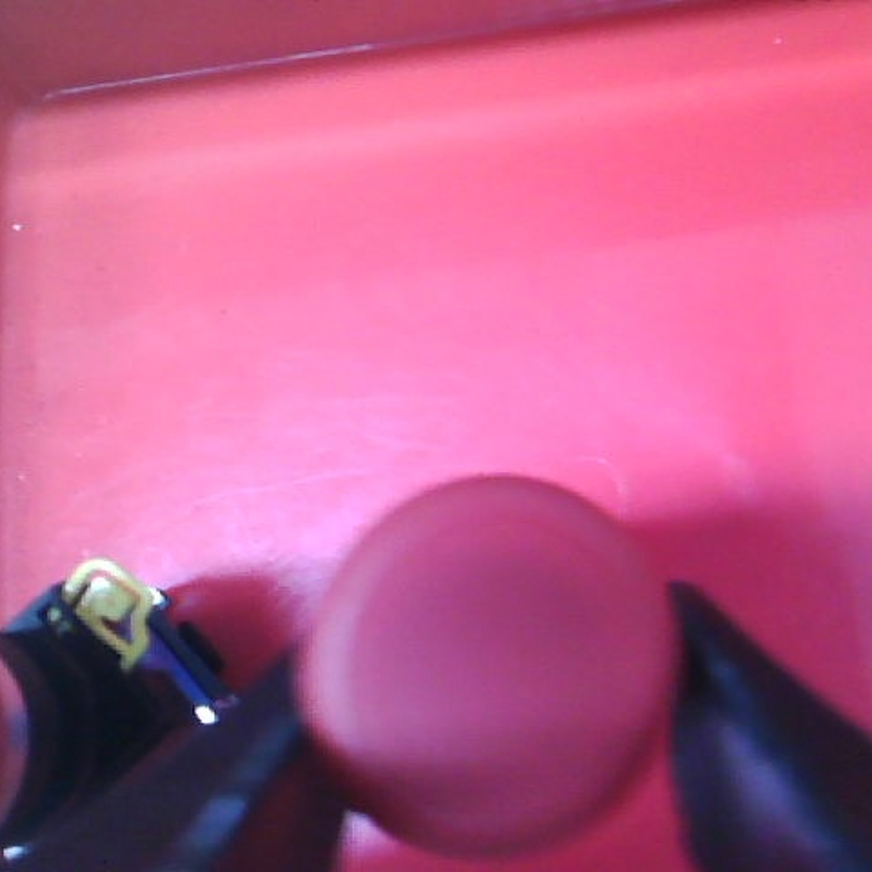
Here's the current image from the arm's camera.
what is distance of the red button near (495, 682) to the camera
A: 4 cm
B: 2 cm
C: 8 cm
C
